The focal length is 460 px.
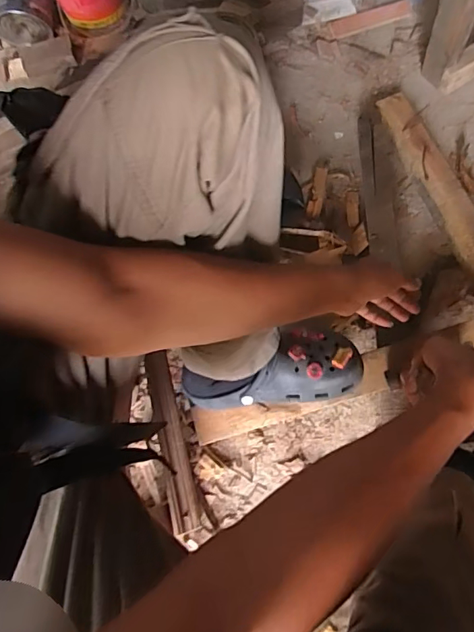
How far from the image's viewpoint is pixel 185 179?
0.347 m

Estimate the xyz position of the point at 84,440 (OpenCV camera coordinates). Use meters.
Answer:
(-0.122, 0.097, 0.431)

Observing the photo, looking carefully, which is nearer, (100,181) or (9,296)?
(9,296)

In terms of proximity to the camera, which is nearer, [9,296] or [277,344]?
[9,296]

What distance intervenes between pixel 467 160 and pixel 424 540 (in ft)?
2.263

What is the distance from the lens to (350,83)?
35.32 inches

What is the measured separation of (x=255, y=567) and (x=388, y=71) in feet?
3.109

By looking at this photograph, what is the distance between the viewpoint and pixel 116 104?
0.321m

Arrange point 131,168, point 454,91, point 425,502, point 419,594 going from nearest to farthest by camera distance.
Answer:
1. point 131,168
2. point 419,594
3. point 425,502
4. point 454,91

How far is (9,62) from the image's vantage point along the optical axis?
3.230ft

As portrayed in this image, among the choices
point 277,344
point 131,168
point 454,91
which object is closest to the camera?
point 131,168

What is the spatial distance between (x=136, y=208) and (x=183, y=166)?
0.170 feet

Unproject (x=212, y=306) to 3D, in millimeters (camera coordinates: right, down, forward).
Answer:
(-17, -13, 404)

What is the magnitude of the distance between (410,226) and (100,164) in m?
0.639

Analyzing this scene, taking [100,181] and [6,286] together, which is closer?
[6,286]

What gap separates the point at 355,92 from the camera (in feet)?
2.925

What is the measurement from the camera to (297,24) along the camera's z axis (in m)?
0.911

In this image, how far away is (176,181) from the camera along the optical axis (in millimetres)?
346

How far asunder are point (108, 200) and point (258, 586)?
0.880ft

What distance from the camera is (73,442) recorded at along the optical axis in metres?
0.425

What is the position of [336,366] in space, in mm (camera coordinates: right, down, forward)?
(142, 63, 640)

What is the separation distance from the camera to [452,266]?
30.48 inches

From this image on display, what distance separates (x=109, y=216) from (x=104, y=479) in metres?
0.221
